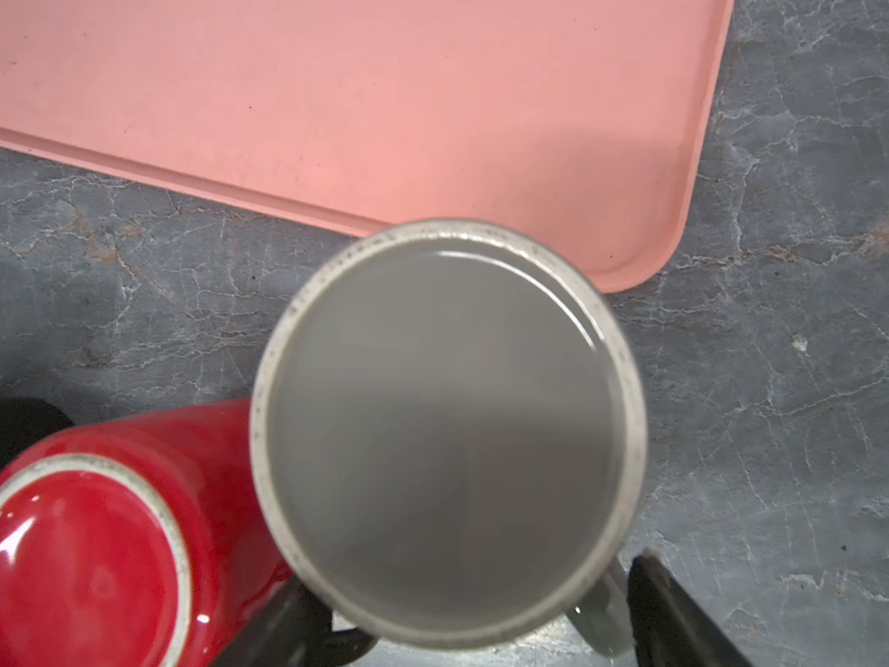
Operator: Suppose a toy car drives from the red mug at 120,564 straight to the photo's right side. Does it have to cross the middle of the photo?
1) yes 2) no
Robot: 1)
Operator: Suppose a hand presses on the camera-view left side of the red mug at 120,564 and shoves it sideways; will the red mug at 120,564 go toward the gripper or away from the gripper?
1) toward the gripper 2) away from the gripper
Robot: 1)
